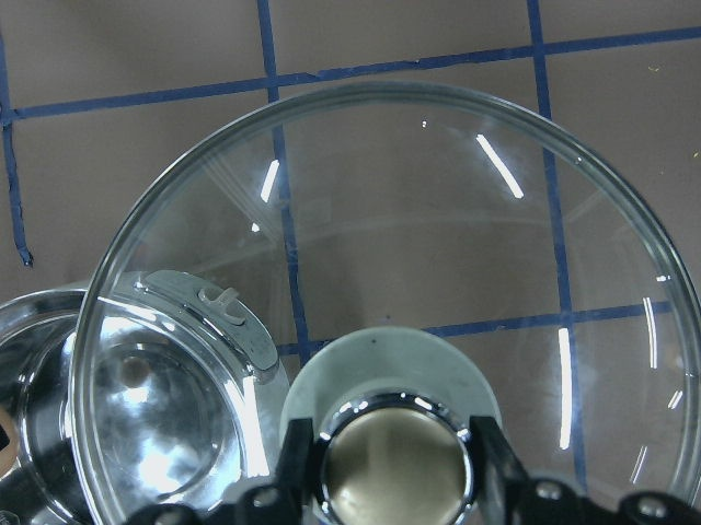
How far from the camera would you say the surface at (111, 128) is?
0.452 m
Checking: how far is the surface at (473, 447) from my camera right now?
0.149 m
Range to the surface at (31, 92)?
0.452 m
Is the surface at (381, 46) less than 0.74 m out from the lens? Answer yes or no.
yes
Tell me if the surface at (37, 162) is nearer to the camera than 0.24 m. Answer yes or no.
no
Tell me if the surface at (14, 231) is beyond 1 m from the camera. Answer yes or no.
no
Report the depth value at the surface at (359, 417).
0.142 m
